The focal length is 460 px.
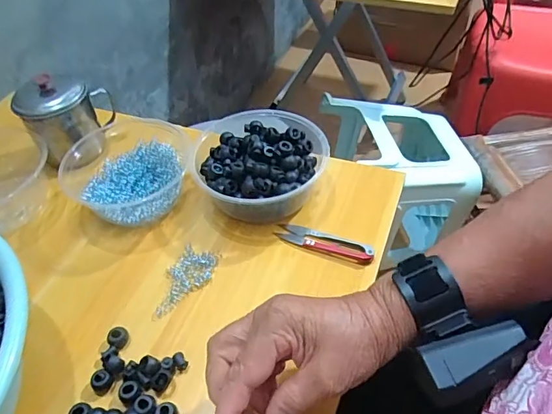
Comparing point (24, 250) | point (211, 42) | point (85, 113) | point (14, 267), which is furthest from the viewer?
point (211, 42)

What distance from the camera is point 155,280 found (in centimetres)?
44.0

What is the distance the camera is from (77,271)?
461 mm

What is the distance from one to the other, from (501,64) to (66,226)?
934 millimetres

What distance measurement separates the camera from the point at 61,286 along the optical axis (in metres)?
0.448

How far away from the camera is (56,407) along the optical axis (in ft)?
1.202

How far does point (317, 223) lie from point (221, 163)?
0.118 metres

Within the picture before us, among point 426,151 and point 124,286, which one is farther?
point 426,151

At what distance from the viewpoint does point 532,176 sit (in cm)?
88.7

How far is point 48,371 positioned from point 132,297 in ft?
0.296

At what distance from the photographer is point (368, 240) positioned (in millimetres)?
474

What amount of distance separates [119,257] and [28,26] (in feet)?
1.434

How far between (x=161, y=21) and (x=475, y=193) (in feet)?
2.413

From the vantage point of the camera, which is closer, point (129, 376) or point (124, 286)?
point (129, 376)

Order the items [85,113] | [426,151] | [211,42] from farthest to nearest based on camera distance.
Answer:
[211,42] > [426,151] > [85,113]

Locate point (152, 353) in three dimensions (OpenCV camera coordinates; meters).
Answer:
(-0.106, 0.125, 0.390)

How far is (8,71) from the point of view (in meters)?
0.689

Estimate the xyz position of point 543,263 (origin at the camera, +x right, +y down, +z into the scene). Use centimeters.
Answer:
(17.7, 3.8, 30.0)

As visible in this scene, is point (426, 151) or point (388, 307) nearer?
point (388, 307)

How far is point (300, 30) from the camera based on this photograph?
165.9cm

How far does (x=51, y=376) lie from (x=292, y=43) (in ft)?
4.856

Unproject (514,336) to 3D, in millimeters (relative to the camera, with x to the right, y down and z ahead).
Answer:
(150, 81, 286)

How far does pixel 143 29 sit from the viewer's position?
0.934 metres
